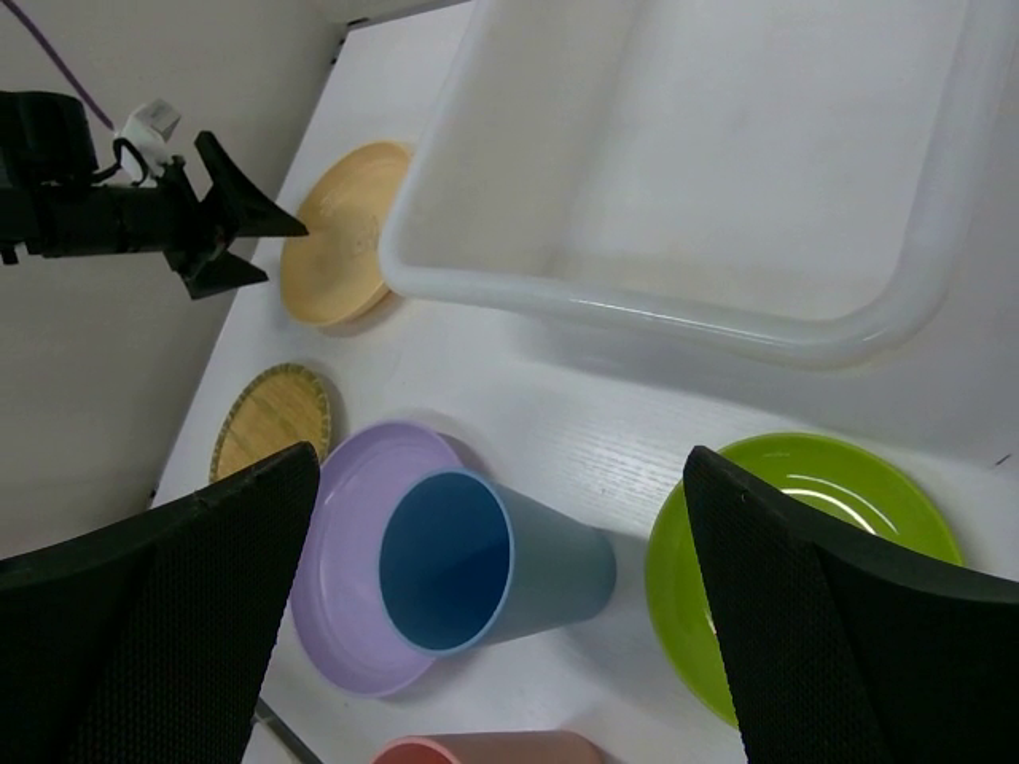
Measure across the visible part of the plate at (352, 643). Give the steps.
Actual span: about 20.2 cm
Edges: (352, 693), (391, 422)
Span in pixels = sqrt((391 - 352)^2 + (693 - 422)^2) = 274 px
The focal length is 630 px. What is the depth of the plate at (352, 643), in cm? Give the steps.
Distance = focal length * actual span / span in pixels = 630 * 20.2 / 274 = 46.4 cm
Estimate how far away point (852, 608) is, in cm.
7.3
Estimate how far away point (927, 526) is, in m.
0.29
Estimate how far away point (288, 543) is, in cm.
13.0
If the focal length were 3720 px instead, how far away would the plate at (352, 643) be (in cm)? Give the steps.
Distance = focal length * actual span / span in pixels = 3720 * 20.2 / 274 = 274.2 cm
